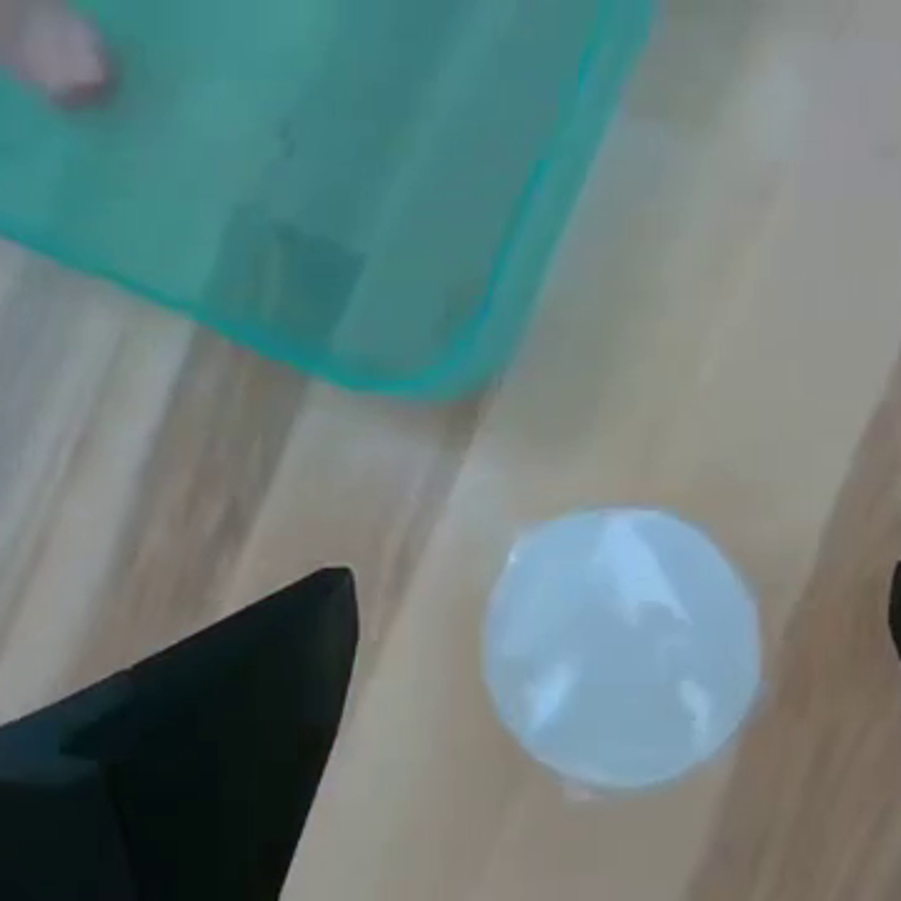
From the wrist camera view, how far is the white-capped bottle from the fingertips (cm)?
2.7cm
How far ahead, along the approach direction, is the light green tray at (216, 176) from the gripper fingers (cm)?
13.1cm
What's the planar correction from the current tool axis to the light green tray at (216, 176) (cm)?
Left 9.8cm; up 5.3cm
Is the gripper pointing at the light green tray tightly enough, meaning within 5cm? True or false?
False
